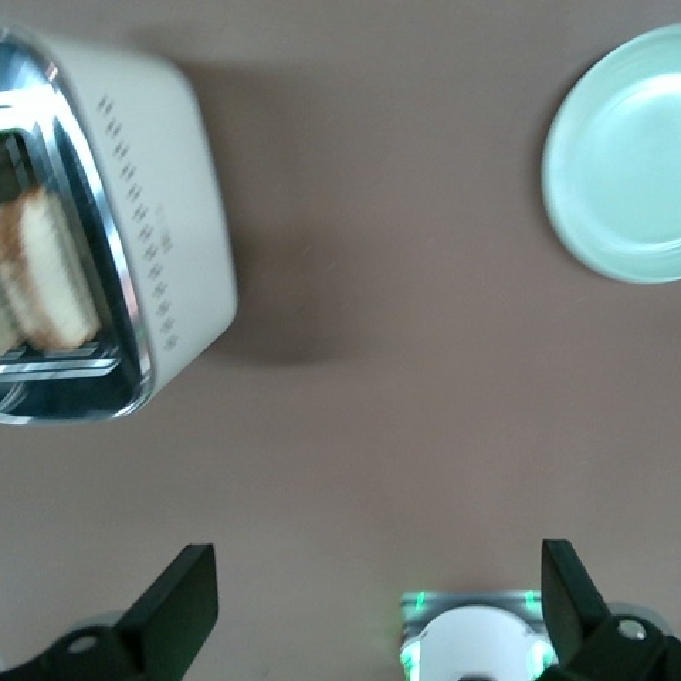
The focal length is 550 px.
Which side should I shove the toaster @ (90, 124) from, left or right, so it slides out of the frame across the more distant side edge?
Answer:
left
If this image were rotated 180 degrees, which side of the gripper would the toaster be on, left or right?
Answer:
right
